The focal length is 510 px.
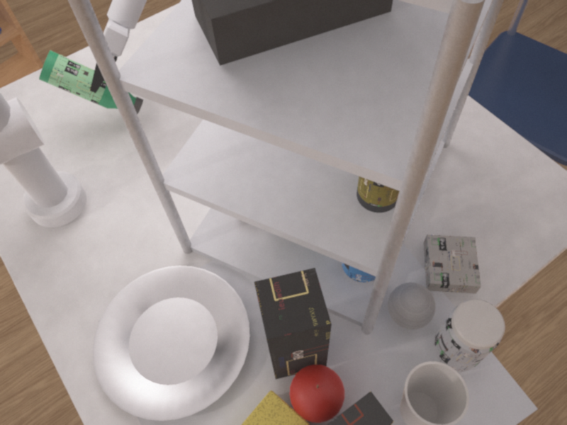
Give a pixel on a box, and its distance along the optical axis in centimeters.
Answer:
(294, 321), 57.2 centimeters

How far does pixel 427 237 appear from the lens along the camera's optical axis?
0.796 metres

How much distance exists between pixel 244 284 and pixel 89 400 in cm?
27.2

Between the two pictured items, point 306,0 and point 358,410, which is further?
point 358,410

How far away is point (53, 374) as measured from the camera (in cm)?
167.0

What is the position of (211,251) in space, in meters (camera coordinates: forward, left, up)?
(0.813, 0.114, -0.061)

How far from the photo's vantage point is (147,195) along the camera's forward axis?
2.924 ft

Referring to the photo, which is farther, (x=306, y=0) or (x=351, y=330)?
(x=351, y=330)

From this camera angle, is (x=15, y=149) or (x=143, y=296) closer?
(x=15, y=149)

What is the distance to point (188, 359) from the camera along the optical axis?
28.97 inches

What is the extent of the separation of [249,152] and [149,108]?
0.402 meters

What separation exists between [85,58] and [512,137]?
869 mm

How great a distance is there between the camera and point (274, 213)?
632 millimetres

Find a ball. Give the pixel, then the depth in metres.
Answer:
(411, 306), 0.701 metres

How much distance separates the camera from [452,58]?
0.302 m

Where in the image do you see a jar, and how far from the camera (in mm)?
[468,334], 625 mm

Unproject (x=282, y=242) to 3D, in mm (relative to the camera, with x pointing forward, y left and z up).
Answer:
(816, 2, -48)

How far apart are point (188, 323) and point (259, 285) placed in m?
0.218

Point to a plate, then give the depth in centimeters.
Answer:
(171,343), 74.9 centimeters

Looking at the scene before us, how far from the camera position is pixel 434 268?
76.8cm

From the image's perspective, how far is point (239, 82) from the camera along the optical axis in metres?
0.499
